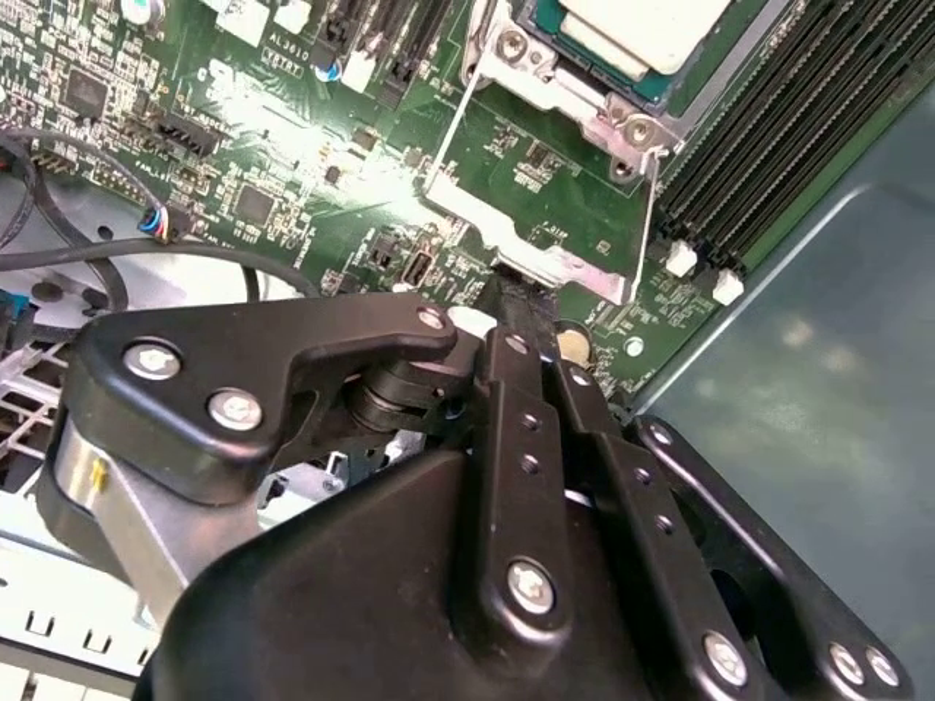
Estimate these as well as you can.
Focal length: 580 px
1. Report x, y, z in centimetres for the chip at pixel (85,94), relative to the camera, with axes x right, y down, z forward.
-11.9, -7.9, 17.9
